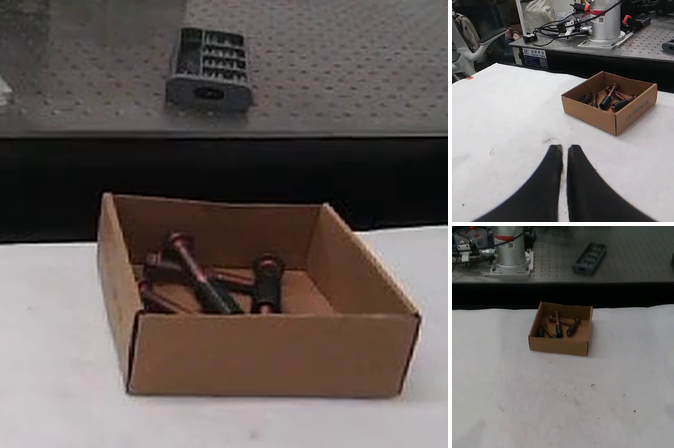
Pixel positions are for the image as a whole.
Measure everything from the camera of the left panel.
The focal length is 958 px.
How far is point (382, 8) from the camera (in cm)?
122.4
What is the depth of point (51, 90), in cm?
74.9
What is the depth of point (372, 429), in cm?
48.1
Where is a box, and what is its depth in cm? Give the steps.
Position in the image: (262, 351)
Edges: (104, 293), (417, 310)
Apparent span = sqrt((417 - 104)^2 + (310 - 293)^2) = 313 px
True span: about 16.8 cm
Distance = focal length * true span / apparent span = 958 * 16.8 / 313 = 51.4 cm
